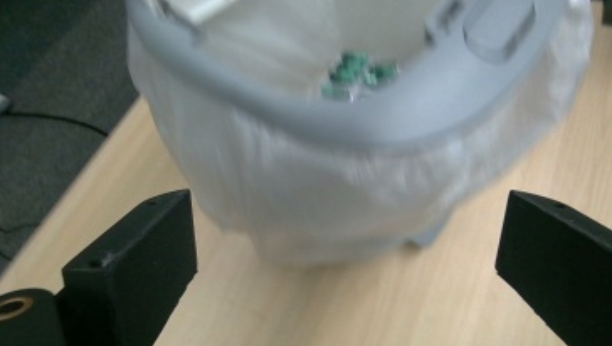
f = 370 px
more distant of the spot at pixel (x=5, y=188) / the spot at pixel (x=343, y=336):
the spot at pixel (x=5, y=188)
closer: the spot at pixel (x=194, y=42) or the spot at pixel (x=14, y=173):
the spot at pixel (x=194, y=42)
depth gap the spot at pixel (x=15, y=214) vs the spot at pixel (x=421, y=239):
0.912 m
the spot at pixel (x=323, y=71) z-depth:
0.323 m
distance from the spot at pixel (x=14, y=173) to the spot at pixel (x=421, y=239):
1.514 m
